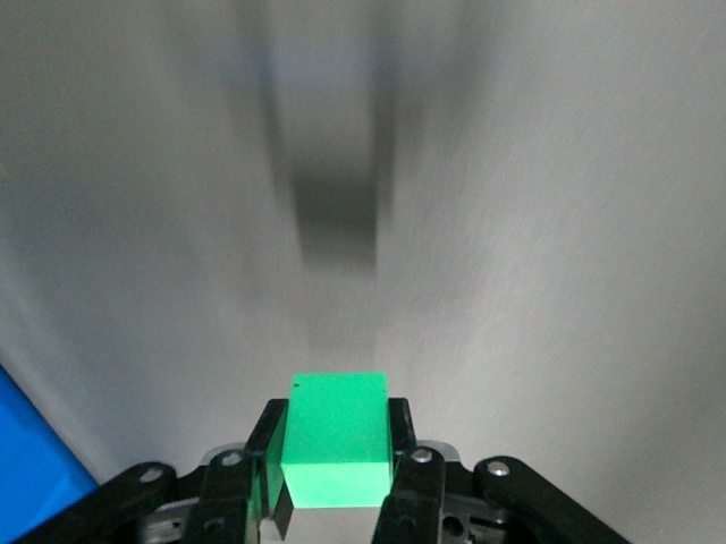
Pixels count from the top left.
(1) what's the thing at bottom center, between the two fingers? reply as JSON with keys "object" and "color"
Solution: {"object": "block", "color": "green"}
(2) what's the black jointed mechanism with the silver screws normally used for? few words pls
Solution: gripping and holding objects
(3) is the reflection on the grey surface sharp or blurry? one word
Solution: Blurry
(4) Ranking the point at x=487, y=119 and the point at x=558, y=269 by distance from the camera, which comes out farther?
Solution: point at x=558, y=269
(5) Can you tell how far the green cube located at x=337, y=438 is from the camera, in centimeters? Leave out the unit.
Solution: 13.9
